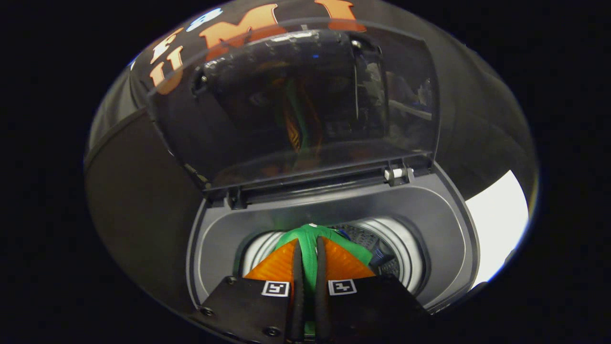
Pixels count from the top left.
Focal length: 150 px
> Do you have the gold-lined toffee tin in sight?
no
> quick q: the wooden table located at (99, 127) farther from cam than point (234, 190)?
no wooden table in this image
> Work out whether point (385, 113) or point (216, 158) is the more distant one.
point (216, 158)
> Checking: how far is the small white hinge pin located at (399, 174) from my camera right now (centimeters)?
21.1
